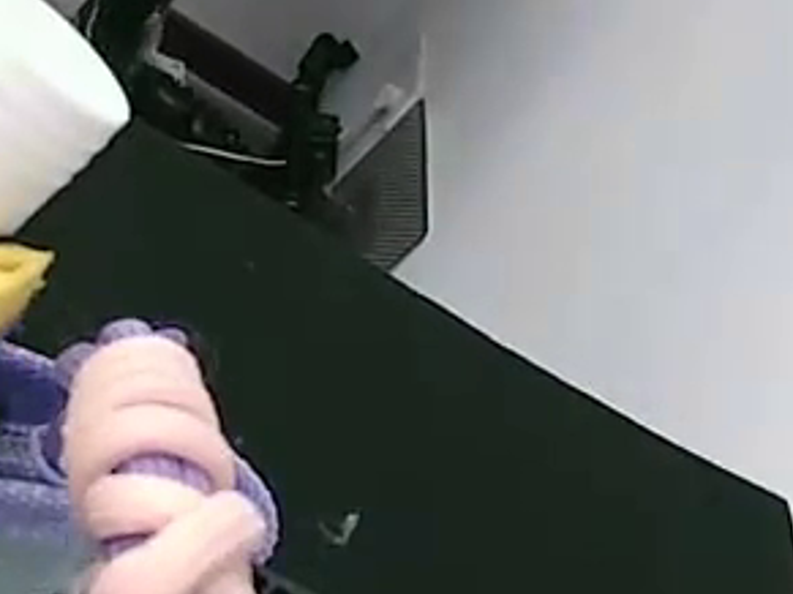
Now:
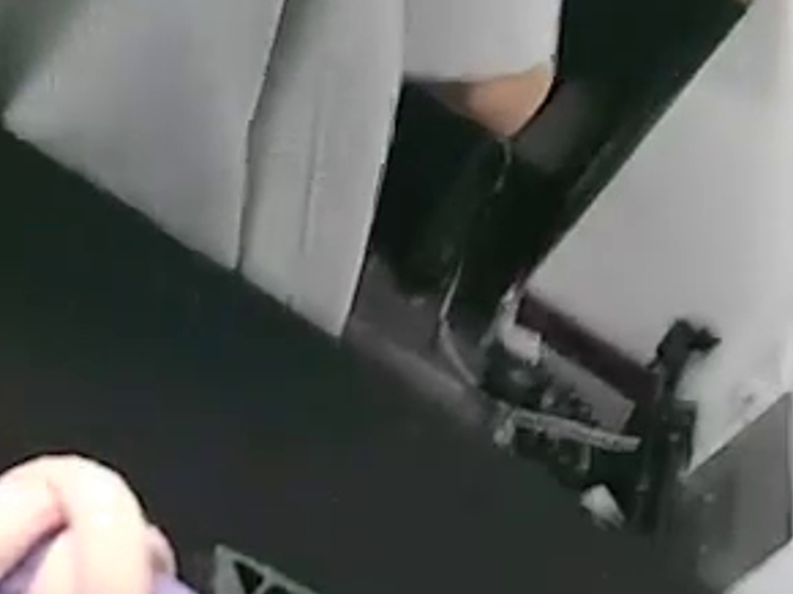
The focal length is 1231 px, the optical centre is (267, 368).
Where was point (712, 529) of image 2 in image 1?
[356, 235]
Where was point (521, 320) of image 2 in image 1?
[164, 47]
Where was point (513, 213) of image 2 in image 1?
out of view
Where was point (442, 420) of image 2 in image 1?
hidden
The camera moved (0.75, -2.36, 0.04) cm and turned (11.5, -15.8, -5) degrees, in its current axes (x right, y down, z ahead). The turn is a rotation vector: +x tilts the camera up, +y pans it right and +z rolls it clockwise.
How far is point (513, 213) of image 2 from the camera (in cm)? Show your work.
Same point in image 1: out of view, so can't triangulate
Estimated depth ≈ 189.3 cm
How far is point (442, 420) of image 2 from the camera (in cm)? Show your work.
Same point in image 1: hidden, so can't triangulate
Estimated depth ≈ 56.6 cm
